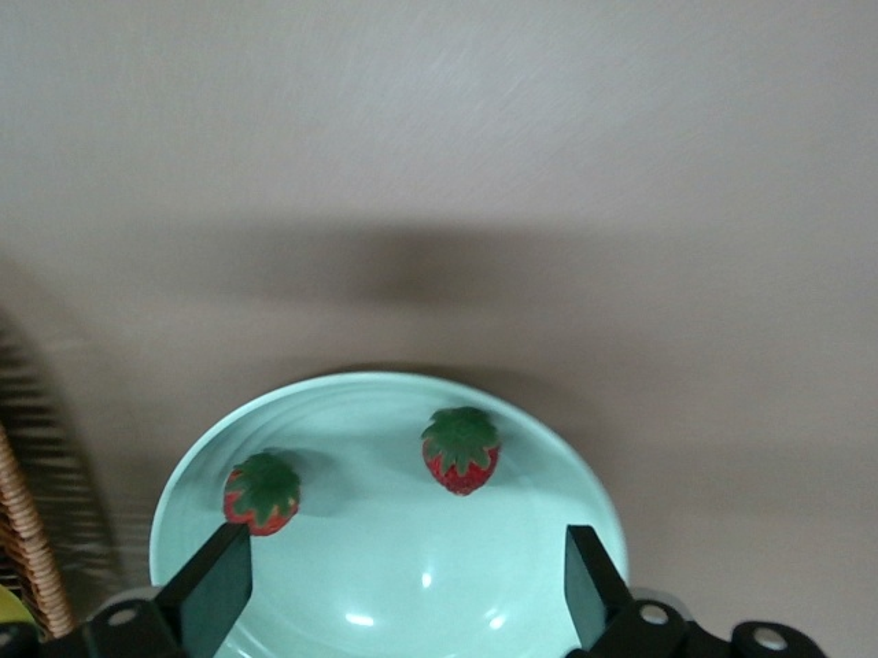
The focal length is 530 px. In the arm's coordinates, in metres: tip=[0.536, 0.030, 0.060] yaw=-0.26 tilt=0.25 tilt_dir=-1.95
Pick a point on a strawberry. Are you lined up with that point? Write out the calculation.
Strawberry: at (461, 442)
Going straight down, the gripper lands at: (420, 451)
Offset right in the picture ≈ 0.016 m
Offset up in the picture ≈ 0.006 m
Picture right, in the arm's axes = (cos(yaw), sin(yaw)) = (cos(-0.26), sin(-0.26)) = (0.966, -0.257)
Picture up, in the arm's axes = (-sin(yaw), cos(yaw)) = (0.257, 0.966)
Move = offset right × picture right + offset up × picture up = 0.016 × (0.966, -0.257) + 0.006 × (0.257, 0.966) = (0.017, 0.002) m
Goal = tip + move = (0.536, 0.030) + (0.017, 0.002) = (0.553, 0.032) m
Distance to move = √(0.017² + 0.002²) = 0.017 m
Lined up (within 0.02 m)? 0.017 < 0.02, so yes
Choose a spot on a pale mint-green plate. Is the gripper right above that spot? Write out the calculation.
Pale mint-green plate: at (388, 568)
Going straight down, the gripper lands at: (420, 451)
Offset right in the picture ≈ -0.018 m
Offset up in the picture ≈ -0.070 m
Picture right, in the arm's axes = (cos(yaw), sin(yaw)) = (cos(-0.26), sin(-0.26)) = (0.966, -0.257)
Picture up, in the arm's axes = (-sin(yaw), cos(yaw)) = (0.257, 0.966)
Move = offset right × picture right + offset up × picture up = -0.018 × (0.966, -0.257) + (-0.070) × (0.257, 0.966) = (-0.035, -0.063) m
Goal = tip + move = (0.536, 0.030) + (-0.035, -0.063) = (0.501, -0.033) m
Distance to move = √((-0.035)² + (-0.063)²) = 0.072 m
Lined up (within 0.02 m)? 0.072 ≥ 0.02, so no
